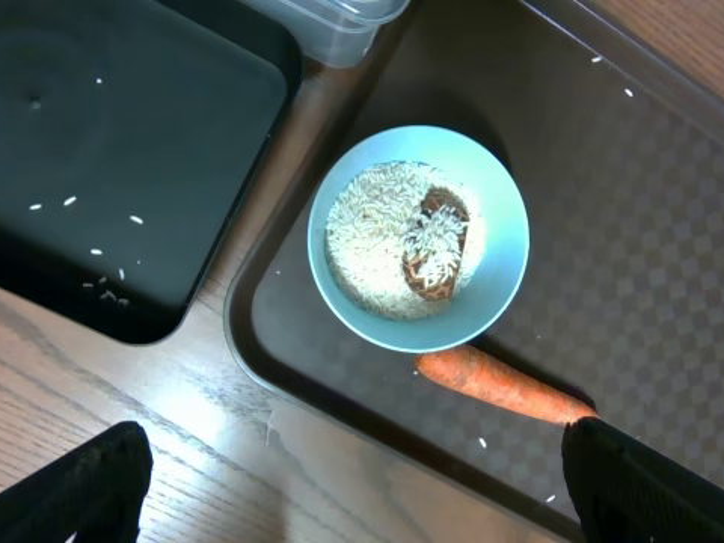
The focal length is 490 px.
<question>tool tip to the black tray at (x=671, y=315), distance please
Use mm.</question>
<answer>Approx. 318 mm</answer>
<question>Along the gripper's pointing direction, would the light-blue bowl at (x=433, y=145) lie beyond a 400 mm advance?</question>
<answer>No</answer>
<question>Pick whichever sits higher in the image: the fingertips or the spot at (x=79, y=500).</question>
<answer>The fingertips</answer>
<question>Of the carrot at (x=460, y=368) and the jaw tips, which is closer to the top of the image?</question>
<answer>The carrot at (x=460, y=368)</answer>
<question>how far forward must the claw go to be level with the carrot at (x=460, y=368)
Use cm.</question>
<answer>Approx. 16.0 cm</answer>
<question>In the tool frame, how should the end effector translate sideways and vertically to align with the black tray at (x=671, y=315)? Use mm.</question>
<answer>214 mm to the right, 100 mm down</answer>
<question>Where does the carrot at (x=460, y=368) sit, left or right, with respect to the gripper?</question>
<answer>Right</answer>
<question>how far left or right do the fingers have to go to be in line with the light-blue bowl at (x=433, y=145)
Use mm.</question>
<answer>43 mm to the right</answer>
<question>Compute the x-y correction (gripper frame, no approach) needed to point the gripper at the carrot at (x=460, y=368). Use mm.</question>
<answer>60 mm to the right, 103 mm down</answer>
